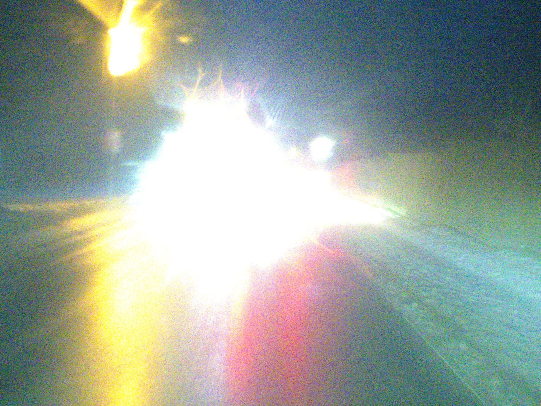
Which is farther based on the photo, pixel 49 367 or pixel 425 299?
pixel 425 299

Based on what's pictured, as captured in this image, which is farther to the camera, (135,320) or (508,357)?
(135,320)

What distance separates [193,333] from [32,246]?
1251 cm

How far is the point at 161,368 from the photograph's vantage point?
9.30 metres

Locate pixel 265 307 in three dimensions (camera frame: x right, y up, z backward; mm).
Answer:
(-103, -2279, -25592)

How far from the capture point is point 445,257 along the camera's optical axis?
2117 centimetres

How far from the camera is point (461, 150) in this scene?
27.2m

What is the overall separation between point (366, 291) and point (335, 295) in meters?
0.69

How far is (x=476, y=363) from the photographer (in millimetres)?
9412

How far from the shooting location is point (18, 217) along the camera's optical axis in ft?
94.6

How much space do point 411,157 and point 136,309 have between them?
2553cm

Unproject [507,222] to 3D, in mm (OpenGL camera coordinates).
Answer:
(4320, -349, -21054)

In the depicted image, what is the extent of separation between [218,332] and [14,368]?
2.74m

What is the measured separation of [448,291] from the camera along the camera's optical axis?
14.5 metres

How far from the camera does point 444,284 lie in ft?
52.3

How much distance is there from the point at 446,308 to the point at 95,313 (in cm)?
394

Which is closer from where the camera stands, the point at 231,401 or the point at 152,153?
the point at 231,401

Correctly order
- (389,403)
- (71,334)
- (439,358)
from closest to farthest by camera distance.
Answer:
(389,403) → (439,358) → (71,334)

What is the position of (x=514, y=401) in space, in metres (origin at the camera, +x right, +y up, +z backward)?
(1.63, -1.31, -7.72)

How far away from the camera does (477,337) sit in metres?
10.6

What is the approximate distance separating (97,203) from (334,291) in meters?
27.1

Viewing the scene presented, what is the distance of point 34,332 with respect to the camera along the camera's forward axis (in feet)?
37.5

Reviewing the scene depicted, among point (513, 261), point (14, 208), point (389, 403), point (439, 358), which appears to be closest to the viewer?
point (389, 403)
